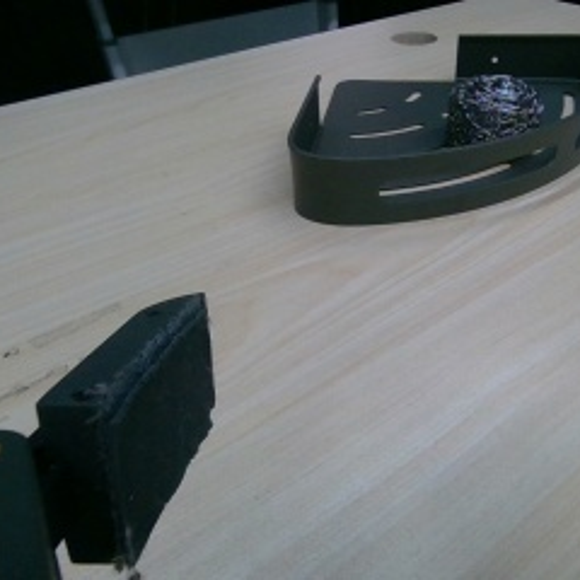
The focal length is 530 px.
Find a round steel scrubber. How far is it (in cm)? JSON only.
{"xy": [496, 105], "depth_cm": 32.5}
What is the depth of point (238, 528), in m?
0.169
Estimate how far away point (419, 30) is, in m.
0.563
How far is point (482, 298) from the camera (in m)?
0.248
